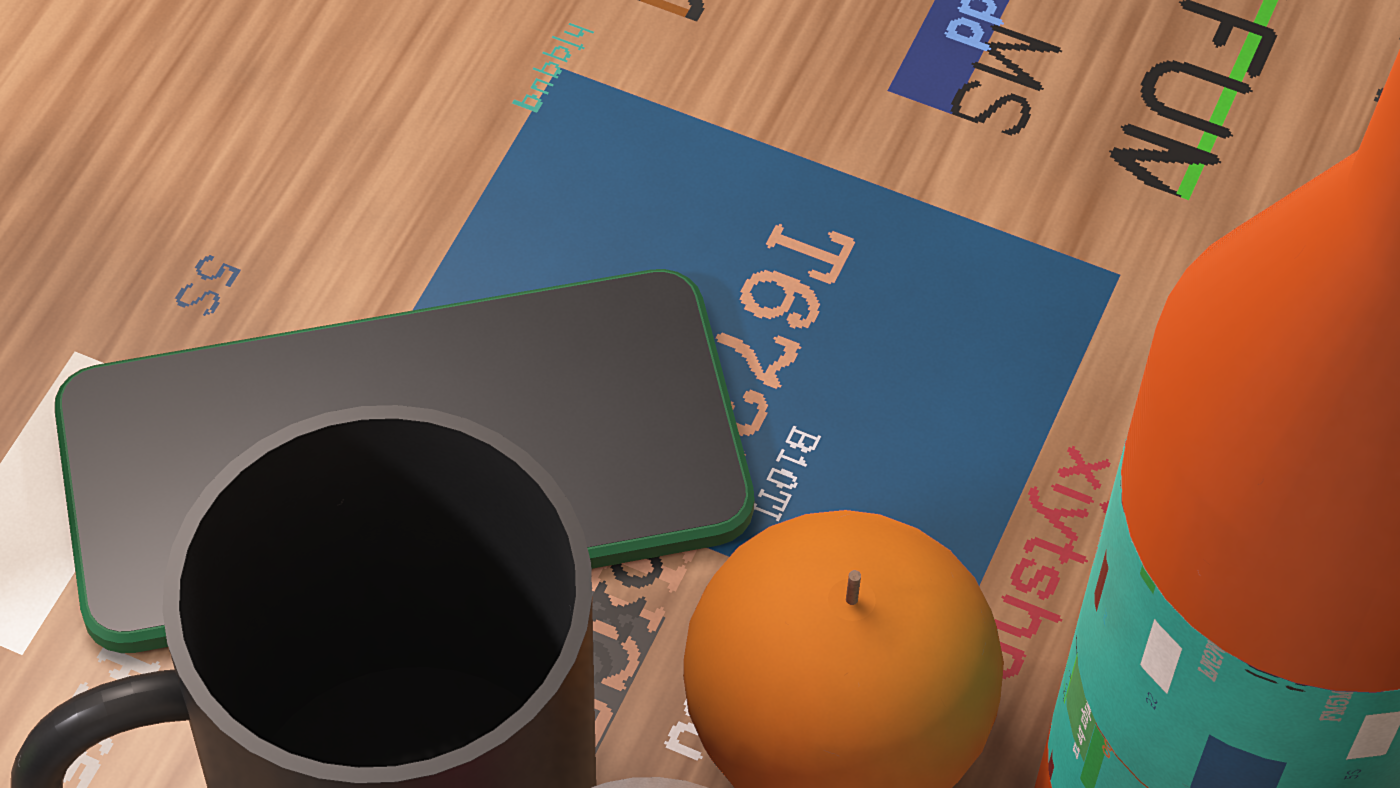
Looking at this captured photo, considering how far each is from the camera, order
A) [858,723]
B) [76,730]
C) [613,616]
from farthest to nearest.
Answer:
1. [613,616]
2. [858,723]
3. [76,730]

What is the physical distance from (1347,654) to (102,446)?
313mm

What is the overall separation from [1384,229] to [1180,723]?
0.420 feet

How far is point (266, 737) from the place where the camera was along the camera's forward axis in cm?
66.6

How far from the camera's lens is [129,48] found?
2.538 ft

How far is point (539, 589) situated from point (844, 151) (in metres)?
0.18

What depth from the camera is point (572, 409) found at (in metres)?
0.71

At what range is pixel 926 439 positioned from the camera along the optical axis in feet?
2.35

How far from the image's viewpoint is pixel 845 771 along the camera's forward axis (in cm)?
62.3

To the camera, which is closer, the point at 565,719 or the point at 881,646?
the point at 565,719

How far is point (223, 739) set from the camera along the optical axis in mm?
558

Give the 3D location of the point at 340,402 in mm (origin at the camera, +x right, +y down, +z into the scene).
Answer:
(-83, 2, 710)

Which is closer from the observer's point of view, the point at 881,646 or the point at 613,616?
the point at 881,646

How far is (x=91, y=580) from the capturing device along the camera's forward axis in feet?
2.25

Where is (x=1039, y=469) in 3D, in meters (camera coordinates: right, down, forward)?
(0.079, 0.017, 0.714)

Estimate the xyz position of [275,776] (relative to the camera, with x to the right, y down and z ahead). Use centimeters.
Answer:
(-7.7, 6.9, 55.7)

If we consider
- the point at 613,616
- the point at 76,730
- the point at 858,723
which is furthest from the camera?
the point at 613,616

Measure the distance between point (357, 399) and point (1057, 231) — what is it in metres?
0.17

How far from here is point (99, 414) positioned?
0.71m

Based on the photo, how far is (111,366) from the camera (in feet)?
2.34

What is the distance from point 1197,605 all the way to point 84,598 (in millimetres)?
275

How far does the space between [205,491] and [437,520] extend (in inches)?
2.29
